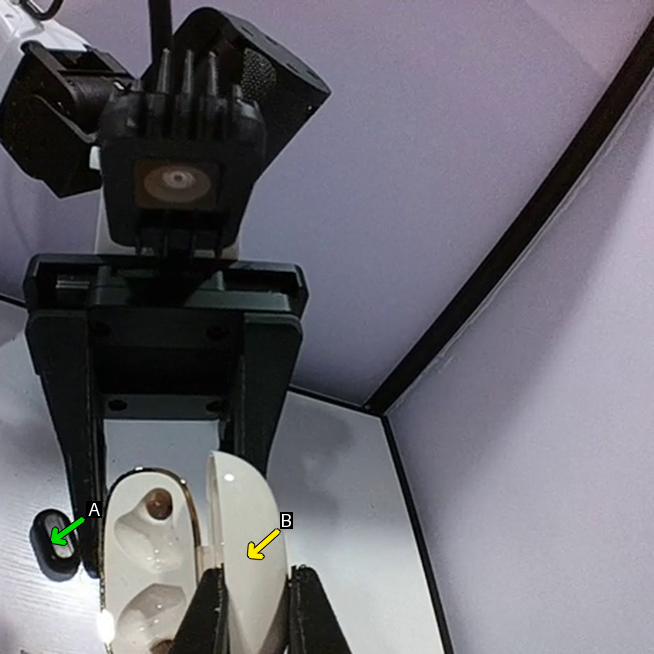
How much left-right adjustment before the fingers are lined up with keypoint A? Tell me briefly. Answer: 19.9 centimetres left.
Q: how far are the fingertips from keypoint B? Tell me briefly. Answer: roughly 1.0 centimetres
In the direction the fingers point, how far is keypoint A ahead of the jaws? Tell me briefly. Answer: 22.8 centimetres more.
